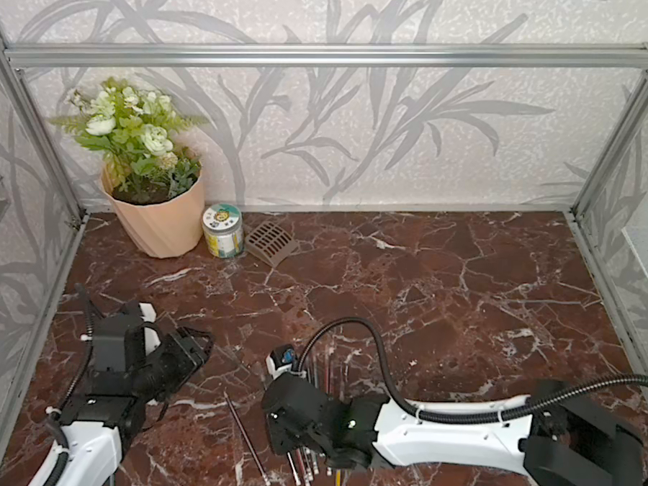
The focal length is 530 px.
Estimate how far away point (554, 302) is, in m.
1.073
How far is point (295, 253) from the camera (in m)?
1.154
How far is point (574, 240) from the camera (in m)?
1.187
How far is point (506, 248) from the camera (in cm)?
116.6
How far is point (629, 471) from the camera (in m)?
0.477
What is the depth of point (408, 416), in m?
0.580
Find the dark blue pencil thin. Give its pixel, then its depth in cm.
(264, 478), 84.8 cm
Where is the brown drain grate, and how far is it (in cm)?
(268, 240), 114.7 cm
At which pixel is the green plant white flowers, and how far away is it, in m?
(141, 162), 1.001 m
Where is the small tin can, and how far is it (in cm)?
(222, 222), 109.4 cm
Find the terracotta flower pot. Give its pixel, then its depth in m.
(165, 230), 1.047 m
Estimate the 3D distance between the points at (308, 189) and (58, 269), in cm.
59.2
